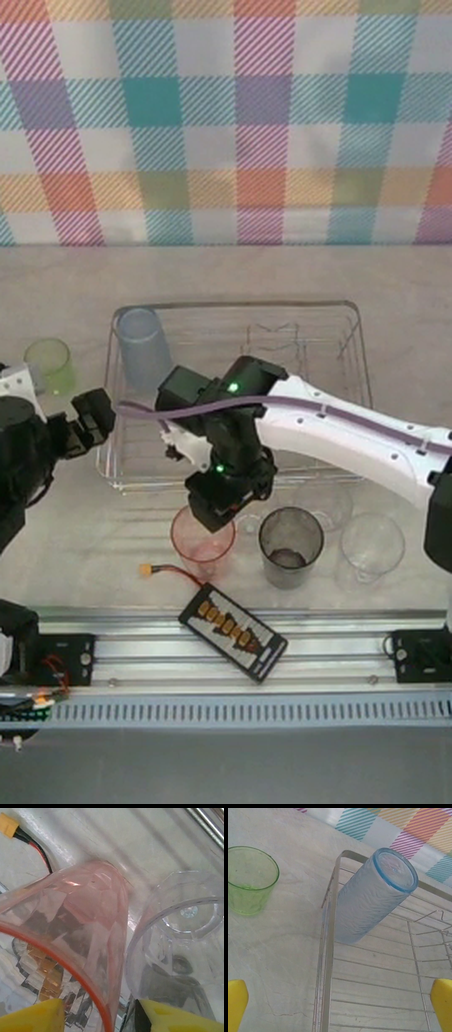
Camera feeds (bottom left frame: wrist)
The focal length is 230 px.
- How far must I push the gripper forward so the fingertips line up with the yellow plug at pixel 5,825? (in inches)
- 5.4 inches.
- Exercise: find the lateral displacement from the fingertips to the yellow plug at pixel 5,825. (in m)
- Left by 0.077 meters.
